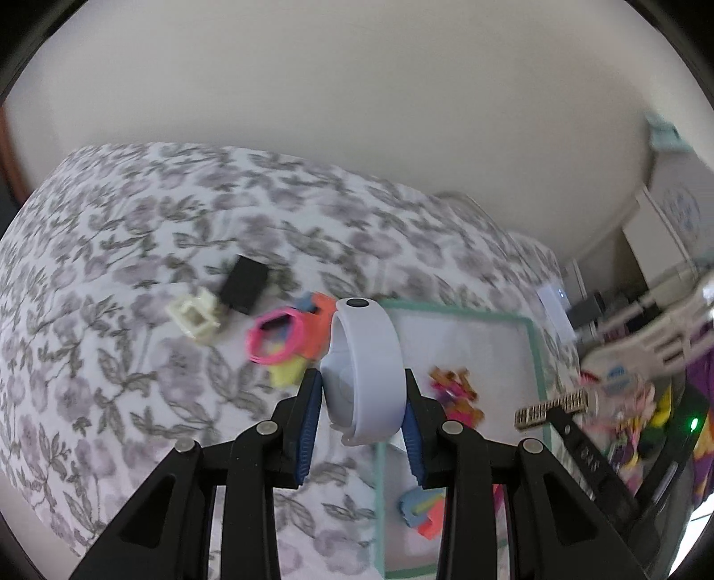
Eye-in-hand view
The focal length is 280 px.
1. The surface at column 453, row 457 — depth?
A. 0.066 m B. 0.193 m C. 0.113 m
A
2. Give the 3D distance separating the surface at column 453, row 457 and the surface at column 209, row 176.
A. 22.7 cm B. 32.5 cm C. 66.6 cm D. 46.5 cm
D
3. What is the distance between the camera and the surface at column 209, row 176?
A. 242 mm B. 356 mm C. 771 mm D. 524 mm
B
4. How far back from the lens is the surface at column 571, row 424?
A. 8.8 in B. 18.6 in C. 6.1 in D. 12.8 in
C
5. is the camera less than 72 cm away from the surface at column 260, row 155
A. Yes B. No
A
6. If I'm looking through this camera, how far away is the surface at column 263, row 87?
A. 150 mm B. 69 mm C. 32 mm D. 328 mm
D
